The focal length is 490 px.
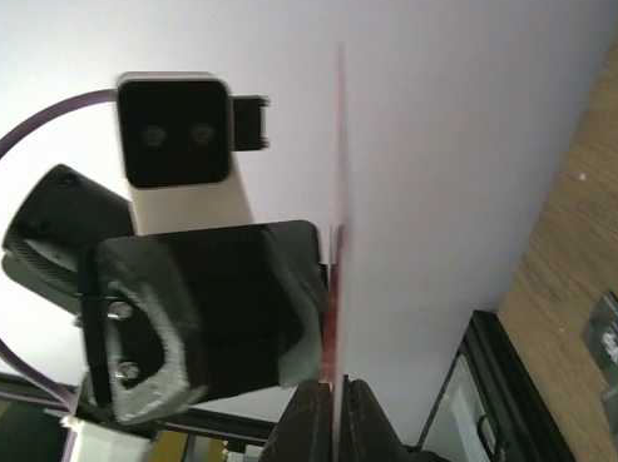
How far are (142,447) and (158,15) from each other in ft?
1.454

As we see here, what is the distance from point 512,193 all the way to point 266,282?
50.6 centimetres

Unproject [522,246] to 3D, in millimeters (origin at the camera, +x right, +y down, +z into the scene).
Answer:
(287, 20, 646)

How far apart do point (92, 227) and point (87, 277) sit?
0.067 meters

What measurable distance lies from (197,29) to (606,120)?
0.439m

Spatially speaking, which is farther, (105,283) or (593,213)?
(593,213)

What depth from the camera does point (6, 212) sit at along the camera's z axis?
0.651m

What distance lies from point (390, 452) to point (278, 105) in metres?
0.556

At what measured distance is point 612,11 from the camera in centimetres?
52.0

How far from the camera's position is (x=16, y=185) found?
63.3cm

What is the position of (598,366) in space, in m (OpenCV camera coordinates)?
(0.244, 0.114, 0.401)

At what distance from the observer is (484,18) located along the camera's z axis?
534 millimetres

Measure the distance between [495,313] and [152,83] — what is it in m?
0.629

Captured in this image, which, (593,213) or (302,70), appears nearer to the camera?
(593,213)

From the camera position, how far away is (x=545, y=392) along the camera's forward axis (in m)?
0.468

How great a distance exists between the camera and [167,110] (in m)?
0.189

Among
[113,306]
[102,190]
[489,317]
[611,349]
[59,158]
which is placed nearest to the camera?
[113,306]

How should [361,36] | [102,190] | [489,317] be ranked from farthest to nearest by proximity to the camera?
[489,317]
[361,36]
[102,190]

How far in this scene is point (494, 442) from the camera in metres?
0.545

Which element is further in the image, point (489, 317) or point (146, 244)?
point (489, 317)

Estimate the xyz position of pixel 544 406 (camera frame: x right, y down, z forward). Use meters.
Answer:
(0.233, 0.174, 0.473)

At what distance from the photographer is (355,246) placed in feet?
2.167

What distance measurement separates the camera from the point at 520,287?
22.19 inches
